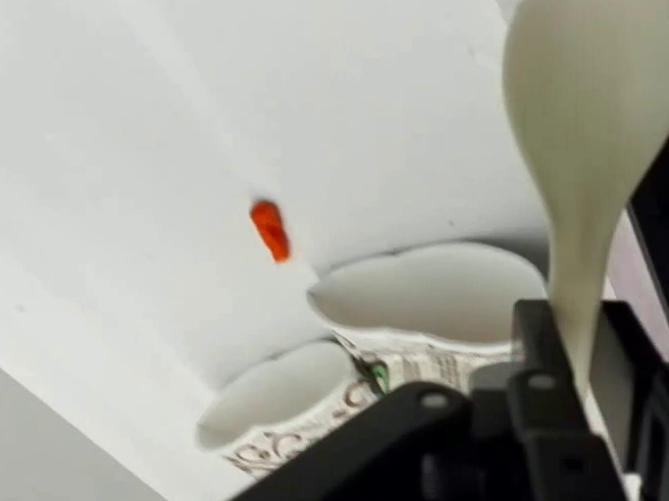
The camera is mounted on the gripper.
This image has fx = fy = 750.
Pixel (x=76, y=429) and the plastic spoon at pixel (x=592, y=150): which one is nearer to the camera?
the plastic spoon at pixel (x=592, y=150)
Pixel (x=353, y=277) and pixel (x=152, y=366): which one is nearer to the camera?
pixel (x=353, y=277)
Pixel (x=35, y=181) and pixel (x=15, y=26): which one is nearer to the camera?
pixel (x=15, y=26)
Distance of pixel (x=424, y=141) from camera < 0.6 m?
yep
please estimate depth for pixel (x=46, y=78)
[m] Round it.
~0.31 m
